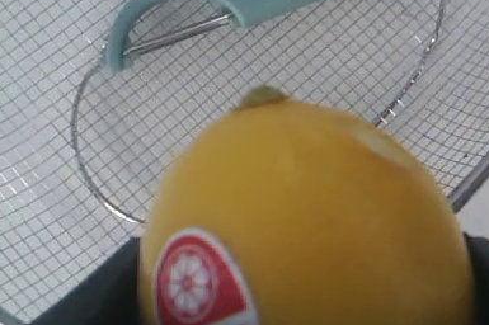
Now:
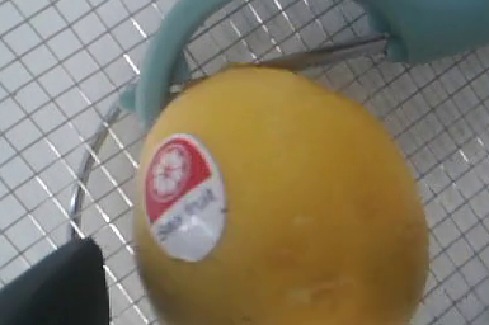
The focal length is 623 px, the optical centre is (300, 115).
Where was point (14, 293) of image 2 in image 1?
on the gripper
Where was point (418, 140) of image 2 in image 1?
[252, 74]
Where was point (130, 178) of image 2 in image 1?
[100, 105]
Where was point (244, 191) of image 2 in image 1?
moved
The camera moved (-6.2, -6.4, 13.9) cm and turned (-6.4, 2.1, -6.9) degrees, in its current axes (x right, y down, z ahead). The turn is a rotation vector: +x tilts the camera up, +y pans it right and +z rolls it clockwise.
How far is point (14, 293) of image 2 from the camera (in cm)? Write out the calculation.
In image 1: it moves with the camera, so can't triangulate
Estimated depth ~ 9.3 cm
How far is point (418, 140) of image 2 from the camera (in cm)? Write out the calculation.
In image 1: (252, 74)
Lens distortion: small
Without the rotation = (252, 74) rotated by (6.4, -2.1, 6.9) degrees = (238, -4)
Shift in x = 238 - 418 = -180 px
Pixels from centre = 238 - 300 = -62 px
Depth = (focal length * move right - pixels from centre * move ahead) / shift = (623 * (-6.2) - (-62) * 13.9) / (-180) = (-3862.6 - (-861.8)) / (-180) = -3000.8 / (-180) = 16.7 cm
